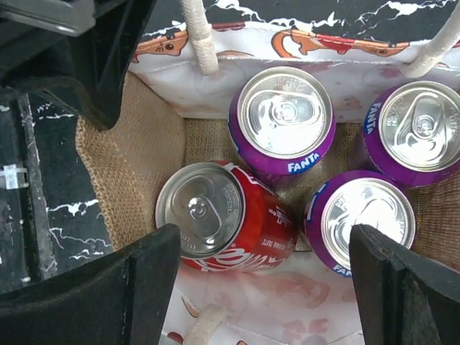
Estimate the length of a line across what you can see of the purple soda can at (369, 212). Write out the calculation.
True size ≈ 6.0 cm
Endpoints: (309, 241), (405, 196)
Size in the image = sqrt((405 - 309)^2 + (241 - 196)^2) = 106 px
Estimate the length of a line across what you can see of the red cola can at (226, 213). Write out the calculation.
True size ≈ 6.1 cm
Endpoints: (226, 162), (226, 270)
Size in the image = 270 - 162 = 108 px
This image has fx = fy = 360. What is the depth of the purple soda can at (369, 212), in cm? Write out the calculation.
Distance from the camera = focal length * true size / size in the image = 360 * 6.0 / 106 = 20.4 cm
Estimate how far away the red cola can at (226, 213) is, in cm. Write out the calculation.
Distance from the camera = focal length * true size / size in the image = 360 * 6.1 / 108 = 20.3 cm
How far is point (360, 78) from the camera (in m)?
0.210
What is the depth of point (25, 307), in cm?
6.4
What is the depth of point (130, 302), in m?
0.096
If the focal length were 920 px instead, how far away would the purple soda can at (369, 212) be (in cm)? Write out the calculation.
Distance from the camera = focal length * true size / size in the image = 920 * 6.0 / 106 = 52.1 cm
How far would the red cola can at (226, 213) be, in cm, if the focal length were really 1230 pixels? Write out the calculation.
Distance from the camera = focal length * true size / size in the image = 1230 * 6.1 / 108 = 69.5 cm
